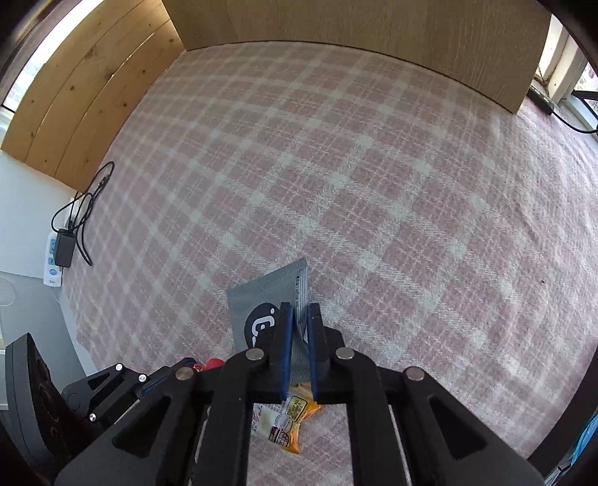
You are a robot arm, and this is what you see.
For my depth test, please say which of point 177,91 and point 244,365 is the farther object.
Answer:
point 177,91
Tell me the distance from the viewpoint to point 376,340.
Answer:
13.1 centimetres
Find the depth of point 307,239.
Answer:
15.6 centimetres
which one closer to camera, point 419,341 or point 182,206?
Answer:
point 419,341
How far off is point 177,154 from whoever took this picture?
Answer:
21.8 centimetres
